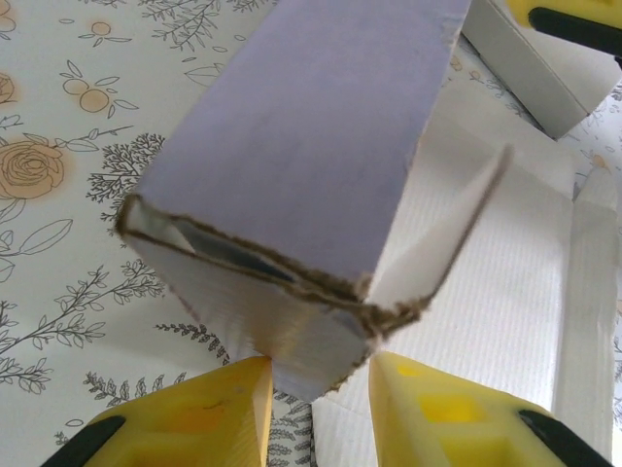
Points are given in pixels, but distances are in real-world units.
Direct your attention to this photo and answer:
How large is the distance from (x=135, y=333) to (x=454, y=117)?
227 millimetres

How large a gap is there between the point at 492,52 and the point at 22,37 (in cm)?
28.4

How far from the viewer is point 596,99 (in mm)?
262

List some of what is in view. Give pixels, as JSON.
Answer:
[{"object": "paper box", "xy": [311, 146]}]

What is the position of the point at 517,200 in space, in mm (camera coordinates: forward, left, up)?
(246, -133, 22)

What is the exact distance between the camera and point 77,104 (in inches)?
6.64

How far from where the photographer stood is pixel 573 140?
29.1 cm

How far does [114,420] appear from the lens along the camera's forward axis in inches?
2.48

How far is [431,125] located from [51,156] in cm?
20.8

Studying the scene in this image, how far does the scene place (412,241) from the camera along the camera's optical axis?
0.206m

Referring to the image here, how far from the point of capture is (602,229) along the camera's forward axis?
26.6 centimetres

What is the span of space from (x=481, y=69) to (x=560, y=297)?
171mm

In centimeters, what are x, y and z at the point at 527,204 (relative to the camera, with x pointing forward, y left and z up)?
(24.8, -14.1, 1.9)

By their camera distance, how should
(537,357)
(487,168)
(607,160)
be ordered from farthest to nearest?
(607,160), (487,168), (537,357)

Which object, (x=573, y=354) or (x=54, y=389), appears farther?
(x=573, y=354)

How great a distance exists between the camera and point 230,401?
0.069 meters

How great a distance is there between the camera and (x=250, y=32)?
217 mm

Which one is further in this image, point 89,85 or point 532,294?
point 532,294
